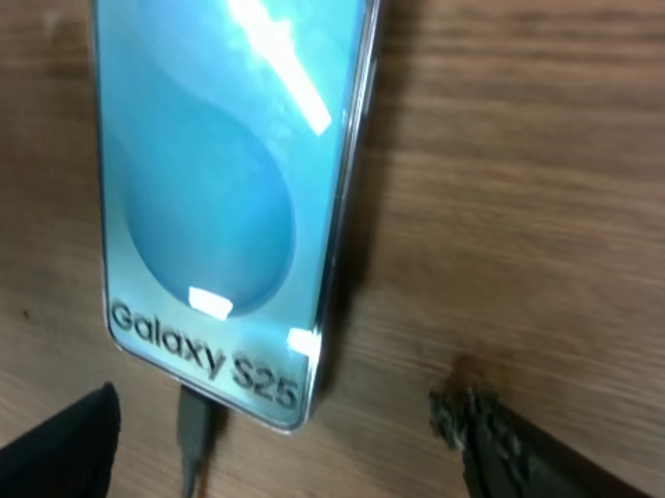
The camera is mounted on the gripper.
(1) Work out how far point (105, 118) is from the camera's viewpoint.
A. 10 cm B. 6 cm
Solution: A
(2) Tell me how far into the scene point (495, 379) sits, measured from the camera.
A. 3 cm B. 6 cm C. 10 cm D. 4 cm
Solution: C
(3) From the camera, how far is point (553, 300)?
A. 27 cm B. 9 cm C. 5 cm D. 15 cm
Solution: B
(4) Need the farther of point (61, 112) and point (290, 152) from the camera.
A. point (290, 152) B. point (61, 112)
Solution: B
